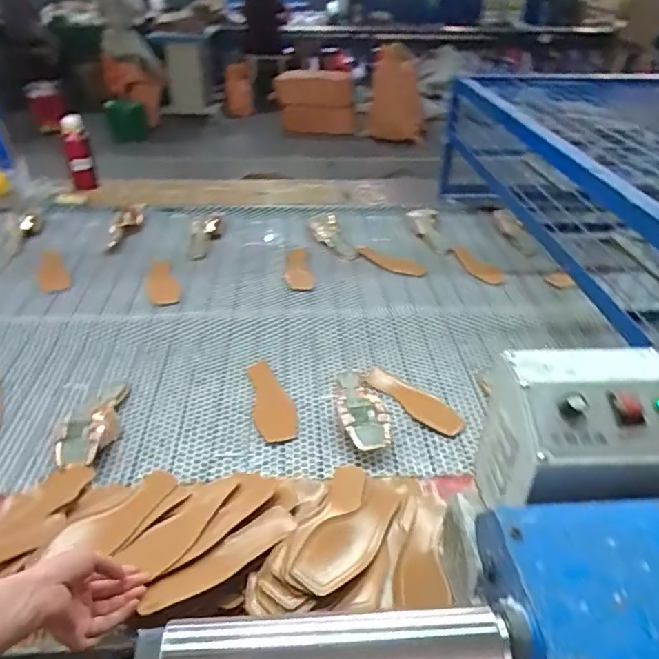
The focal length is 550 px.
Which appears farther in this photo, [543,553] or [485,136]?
[485,136]

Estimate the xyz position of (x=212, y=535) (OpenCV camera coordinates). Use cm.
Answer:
(-15.9, 28.0, 74.7)

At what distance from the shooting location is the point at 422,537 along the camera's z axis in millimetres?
795

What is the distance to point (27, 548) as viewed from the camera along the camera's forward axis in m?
0.73

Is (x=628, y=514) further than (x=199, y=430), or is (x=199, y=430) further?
(x=199, y=430)

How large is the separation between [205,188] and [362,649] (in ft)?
6.20

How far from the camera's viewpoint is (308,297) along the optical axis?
56.07 inches

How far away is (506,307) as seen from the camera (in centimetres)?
136.7

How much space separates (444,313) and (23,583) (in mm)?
1027

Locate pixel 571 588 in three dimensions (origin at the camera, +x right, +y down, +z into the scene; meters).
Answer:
(0.186, 0.199, 0.421)

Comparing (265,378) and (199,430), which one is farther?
(265,378)

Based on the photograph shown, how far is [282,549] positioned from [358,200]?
134.9 cm

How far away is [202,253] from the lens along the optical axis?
1612 millimetres

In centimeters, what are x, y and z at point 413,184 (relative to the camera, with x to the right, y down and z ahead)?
(29.1, -50.0, 188.7)

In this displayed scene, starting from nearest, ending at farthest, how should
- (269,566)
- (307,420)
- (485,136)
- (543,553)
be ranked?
(543,553)
(269,566)
(307,420)
(485,136)

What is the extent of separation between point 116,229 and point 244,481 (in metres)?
1.11

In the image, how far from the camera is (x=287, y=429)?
1016 millimetres

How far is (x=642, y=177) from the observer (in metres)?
1.44

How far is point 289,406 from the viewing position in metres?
1.06

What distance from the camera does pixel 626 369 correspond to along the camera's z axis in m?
0.61

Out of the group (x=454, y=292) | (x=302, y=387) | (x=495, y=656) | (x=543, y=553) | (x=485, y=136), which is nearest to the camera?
(x=495, y=656)

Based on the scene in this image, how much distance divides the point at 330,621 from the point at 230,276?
118.3 centimetres

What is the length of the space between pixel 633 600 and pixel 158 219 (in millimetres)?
1656
